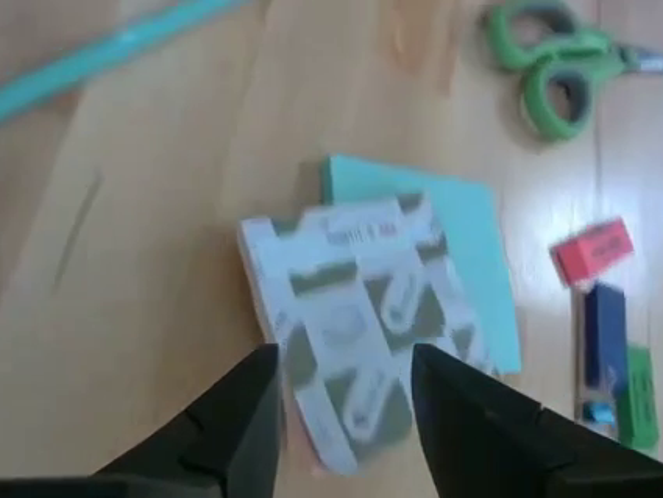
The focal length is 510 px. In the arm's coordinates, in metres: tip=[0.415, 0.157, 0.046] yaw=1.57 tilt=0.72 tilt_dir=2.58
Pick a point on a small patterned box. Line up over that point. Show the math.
Small patterned box: at (356, 319)
Where the gripper would land: (289, 371)
Error right in the image ≈ 0.023 m
Error up in the image ≈ 0.016 m
Image right, in the arm's axes = (cos(yaw), sin(yaw)) = (cos(1.57), sin(1.57)) = (0.001, 1.000)
Image up, in the arm's axes = (-sin(yaw), cos(yaw)) = (-1.000, 0.001)
Move = error right · image right + error up · image up = 0.023 · (0.001, 1.000) + 0.016 · (-1.000, 0.001) = (-0.016, 0.023) m
Goal = tip + move = (0.415, 0.157) + (-0.016, 0.023) = (0.399, 0.180) m
Distance to move = √((-0.016)² + 0.023²) = 0.028 m
Lined up before moving (within 0.02 m)? 0.028 ≥ 0.02, so no
